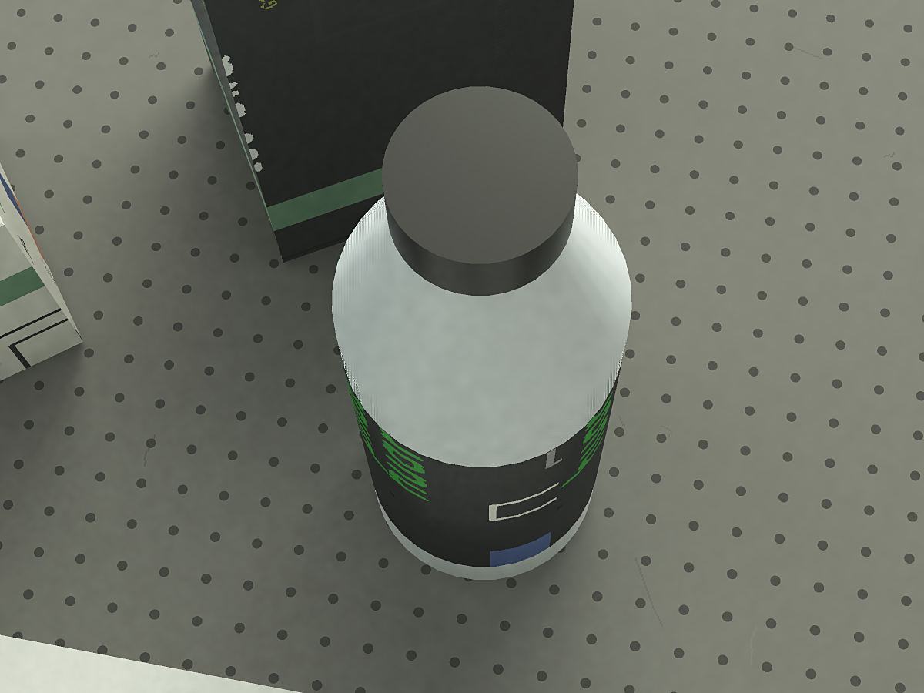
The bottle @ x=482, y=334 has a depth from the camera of 10.7 in.
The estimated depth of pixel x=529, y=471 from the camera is 12.5 in.
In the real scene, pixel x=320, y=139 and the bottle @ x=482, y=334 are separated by 4.7 in, point to point.
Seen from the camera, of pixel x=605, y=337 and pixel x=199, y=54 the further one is pixel x=199, y=54.
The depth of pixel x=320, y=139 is 14.9 in.
